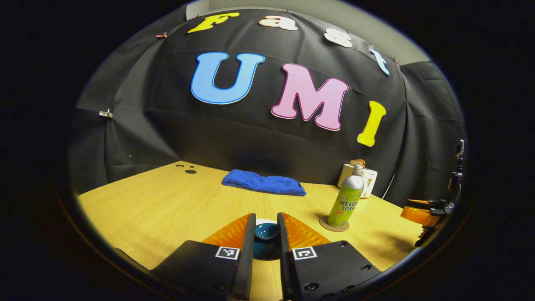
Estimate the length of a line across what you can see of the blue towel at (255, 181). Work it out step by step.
Real span ≈ 32.0 cm
Edges: (225, 176), (304, 189)
Span in pixels = sqrt((304 - 225)^2 + (189 - 176)^2) = 80 px
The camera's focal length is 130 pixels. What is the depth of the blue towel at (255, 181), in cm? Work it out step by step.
Distance from the camera = focal length * real span / span in pixels = 130 * 32.0 / 80 = 52.0 cm
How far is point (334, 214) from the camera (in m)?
0.266
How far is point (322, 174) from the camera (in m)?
0.657
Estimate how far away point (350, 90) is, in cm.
53.7
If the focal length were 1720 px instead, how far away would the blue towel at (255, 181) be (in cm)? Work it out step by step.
Distance from the camera = focal length * real span / span in pixels = 1720 * 32.0 / 80 = 688.0 cm
